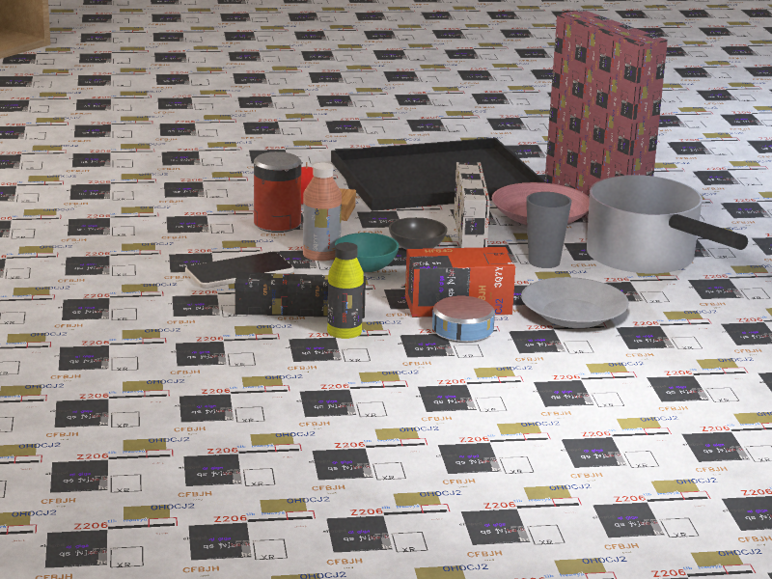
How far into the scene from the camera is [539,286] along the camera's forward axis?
95.76 inches

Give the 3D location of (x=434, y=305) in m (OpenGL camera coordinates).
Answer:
(0.067, -0.022, -2.331)

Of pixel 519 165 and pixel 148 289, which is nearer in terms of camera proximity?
pixel 148 289

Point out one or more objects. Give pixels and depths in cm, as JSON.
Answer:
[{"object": "box", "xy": [283, 294], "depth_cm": 234.7}]

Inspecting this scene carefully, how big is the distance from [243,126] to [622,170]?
2.520ft

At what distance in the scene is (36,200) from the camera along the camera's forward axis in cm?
273.1

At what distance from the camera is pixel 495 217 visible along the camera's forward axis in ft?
8.937

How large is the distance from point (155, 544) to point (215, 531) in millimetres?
69

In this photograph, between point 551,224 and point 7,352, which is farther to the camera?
point 551,224

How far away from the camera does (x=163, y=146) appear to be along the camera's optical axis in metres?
2.986

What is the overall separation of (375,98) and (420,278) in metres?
0.993

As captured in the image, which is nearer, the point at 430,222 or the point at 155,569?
the point at 155,569

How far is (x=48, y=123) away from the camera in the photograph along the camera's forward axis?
3.080 metres

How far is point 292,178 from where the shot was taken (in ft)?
8.551

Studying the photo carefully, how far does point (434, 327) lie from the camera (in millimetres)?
2318

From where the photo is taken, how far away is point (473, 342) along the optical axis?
2.302 meters

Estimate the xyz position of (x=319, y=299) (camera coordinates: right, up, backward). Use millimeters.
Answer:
(-92, -14, -2350)

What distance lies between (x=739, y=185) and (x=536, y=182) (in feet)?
1.225
